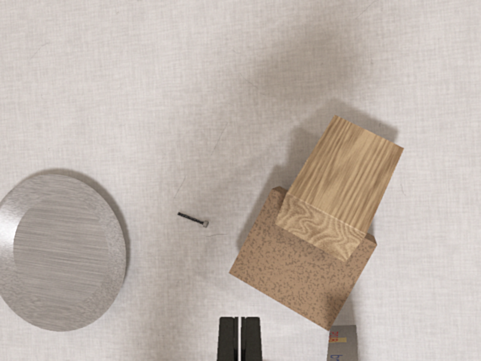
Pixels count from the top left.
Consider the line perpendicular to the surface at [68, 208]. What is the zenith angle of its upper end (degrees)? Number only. 0
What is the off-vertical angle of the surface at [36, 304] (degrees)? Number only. 68
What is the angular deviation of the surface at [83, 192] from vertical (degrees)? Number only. 68
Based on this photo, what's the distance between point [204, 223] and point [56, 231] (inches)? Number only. 5.4
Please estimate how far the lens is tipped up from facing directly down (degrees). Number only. 13
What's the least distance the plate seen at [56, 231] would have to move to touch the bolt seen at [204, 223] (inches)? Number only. 1.9
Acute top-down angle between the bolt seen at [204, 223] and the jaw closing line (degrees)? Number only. 19
